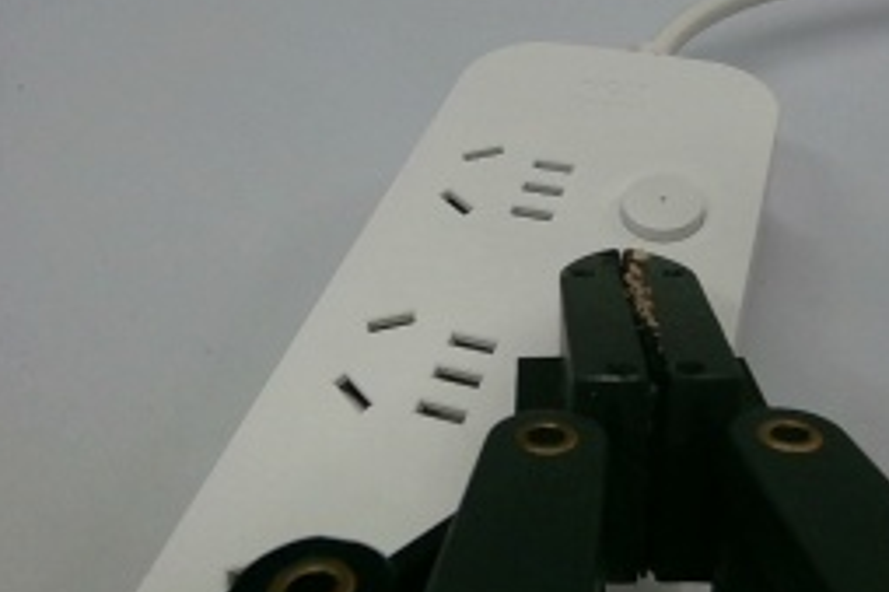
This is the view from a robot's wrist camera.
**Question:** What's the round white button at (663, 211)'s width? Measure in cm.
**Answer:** 1.4 cm

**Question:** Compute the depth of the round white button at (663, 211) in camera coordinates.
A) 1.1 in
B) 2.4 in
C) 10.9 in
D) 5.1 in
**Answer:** D

